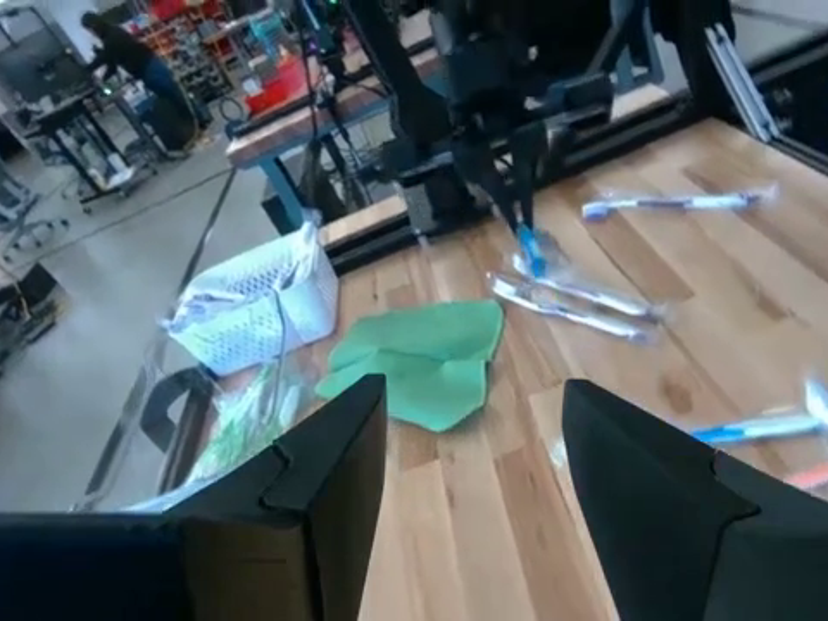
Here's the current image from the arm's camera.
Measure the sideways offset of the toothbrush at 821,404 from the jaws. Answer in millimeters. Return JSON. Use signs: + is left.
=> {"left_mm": -248}
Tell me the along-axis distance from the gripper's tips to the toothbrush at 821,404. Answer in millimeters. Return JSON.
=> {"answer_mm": 225}
